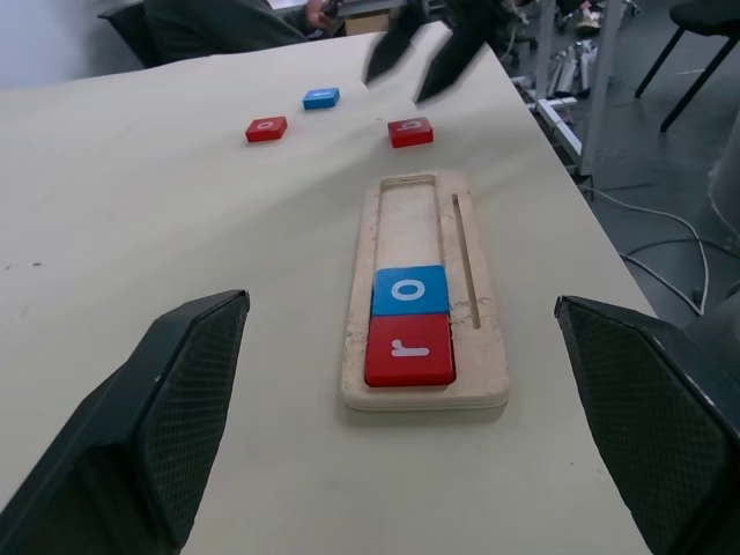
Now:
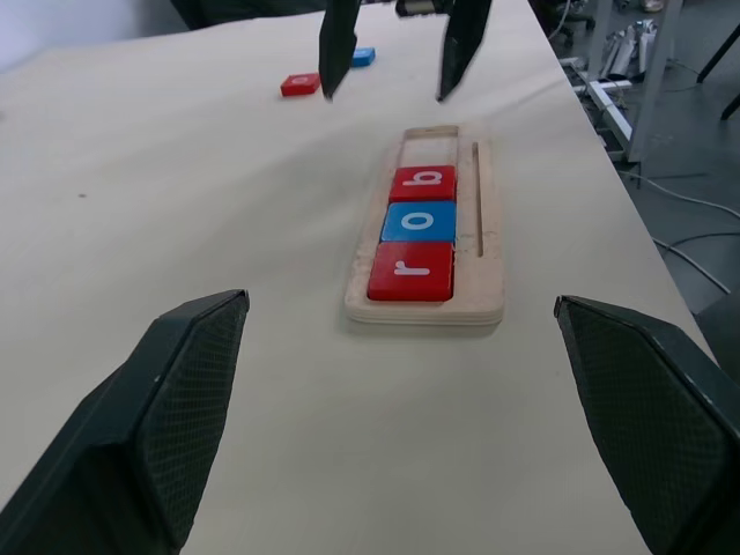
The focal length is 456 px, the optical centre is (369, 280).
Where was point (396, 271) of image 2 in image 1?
[393, 352]
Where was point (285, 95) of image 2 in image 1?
[250, 141]
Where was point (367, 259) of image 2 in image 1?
[359, 336]
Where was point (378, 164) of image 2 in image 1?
[356, 219]
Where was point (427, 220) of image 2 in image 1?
[418, 288]
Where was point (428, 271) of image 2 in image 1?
[427, 350]
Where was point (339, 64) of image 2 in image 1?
moved
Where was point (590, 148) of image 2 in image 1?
[568, 195]
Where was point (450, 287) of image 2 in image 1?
[452, 368]
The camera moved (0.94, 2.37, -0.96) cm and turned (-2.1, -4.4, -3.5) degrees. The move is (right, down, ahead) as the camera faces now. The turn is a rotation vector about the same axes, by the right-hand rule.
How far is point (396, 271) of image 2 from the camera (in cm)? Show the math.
Match in image 1: (393, 352)
Lens distortion: small
Corrected for the turn = (393, 352) rotated by (2.1, 4.4, 3.5) degrees = (424, 338)
Parallax in y = 338 - 271 = 67 px
Pixels from centre = 338 - 280 = 58 px
Depth = (focal length * move down - pixels from centre * move ahead) / parallax = (456 * 2.37 - 58 * (-0.96)) / 67 = (1080.72 - (-55.68)) / 67 = 1136.4 / 67 = 17.0 cm
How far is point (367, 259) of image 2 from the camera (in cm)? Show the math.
Match in image 1: (359, 336)
Lens distortion: small
Corrected for the turn = (359, 336) rotated by (2.1, 4.4, 3.5) degrees = (391, 320)
Parallax in y = 320 - 259 = 61 px
Pixels from centre = 320 - 280 = 40 px
Depth = (focal length * move down - pixels from centre * move ahead) / parallax = (456 * 2.37 - 40 * (-0.96)) / 61 = (1080.72 - (-38.4)) / 61 = 1119.12 / 61 = 18.3 cm
